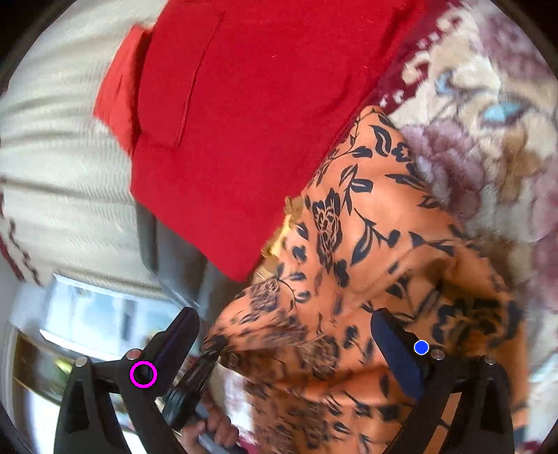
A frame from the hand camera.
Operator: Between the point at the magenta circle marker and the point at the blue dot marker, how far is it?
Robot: Looks like 0.108 m.
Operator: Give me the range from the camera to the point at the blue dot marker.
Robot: Roughly 0.066 m.
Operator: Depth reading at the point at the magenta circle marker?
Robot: Looks like 0.056 m.
